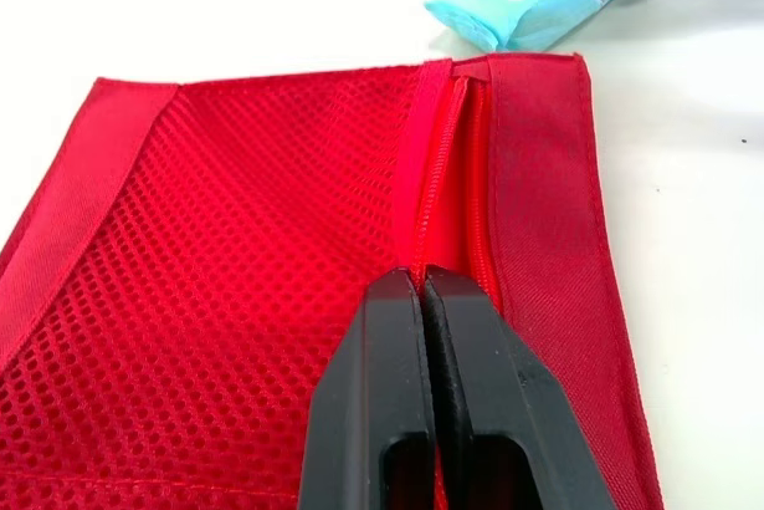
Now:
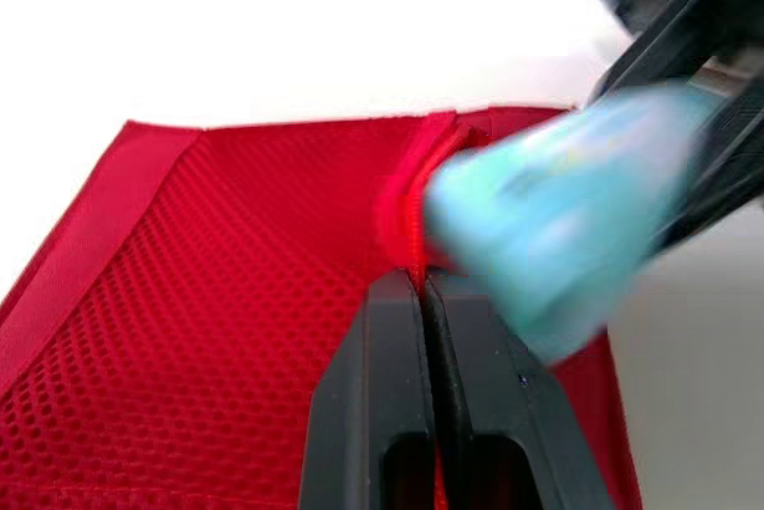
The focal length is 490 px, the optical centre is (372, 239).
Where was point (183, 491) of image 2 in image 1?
moved
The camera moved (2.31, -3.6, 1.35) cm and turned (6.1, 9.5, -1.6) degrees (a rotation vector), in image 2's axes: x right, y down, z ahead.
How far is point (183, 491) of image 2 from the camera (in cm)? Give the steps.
Match in image 1: it moved, so can't triangulate
Depth ~ 10.1 cm
